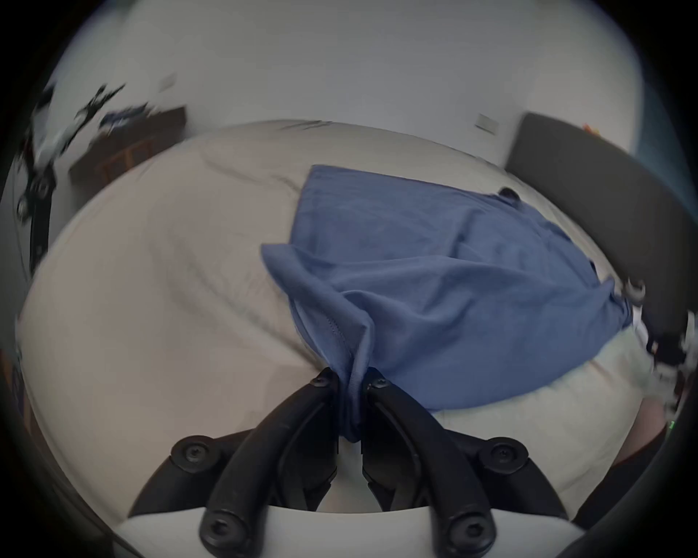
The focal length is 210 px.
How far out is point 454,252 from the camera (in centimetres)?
22.0

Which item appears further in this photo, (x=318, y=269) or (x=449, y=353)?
(x=318, y=269)

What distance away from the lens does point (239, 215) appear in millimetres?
215

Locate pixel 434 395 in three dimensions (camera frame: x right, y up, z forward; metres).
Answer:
(0.062, -0.084, 0.127)

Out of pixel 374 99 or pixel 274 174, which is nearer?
pixel 274 174

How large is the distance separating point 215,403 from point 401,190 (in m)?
0.35

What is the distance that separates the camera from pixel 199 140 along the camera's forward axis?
64.0 centimetres

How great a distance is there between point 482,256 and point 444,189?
18.9 cm

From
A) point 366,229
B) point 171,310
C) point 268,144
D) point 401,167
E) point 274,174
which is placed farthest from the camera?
point 268,144

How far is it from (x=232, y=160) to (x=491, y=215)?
1.812ft

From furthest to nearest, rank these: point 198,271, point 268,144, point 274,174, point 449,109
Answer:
1. point 449,109
2. point 268,144
3. point 274,174
4. point 198,271

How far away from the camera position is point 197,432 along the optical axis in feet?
0.26

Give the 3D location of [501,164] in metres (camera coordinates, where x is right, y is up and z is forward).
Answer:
(1.071, 0.819, 1.050)

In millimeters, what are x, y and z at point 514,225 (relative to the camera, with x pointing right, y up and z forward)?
(317, 104, 306)

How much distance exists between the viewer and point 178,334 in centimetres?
11.7

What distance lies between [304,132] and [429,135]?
0.82 m

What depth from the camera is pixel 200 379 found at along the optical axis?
10.2 cm

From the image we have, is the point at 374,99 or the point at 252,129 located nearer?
the point at 252,129

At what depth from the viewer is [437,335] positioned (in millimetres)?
150

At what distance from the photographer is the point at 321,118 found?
0.96 m

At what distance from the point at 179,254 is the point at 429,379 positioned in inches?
10.04

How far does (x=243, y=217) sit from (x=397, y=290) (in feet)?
0.61

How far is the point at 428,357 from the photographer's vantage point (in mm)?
142
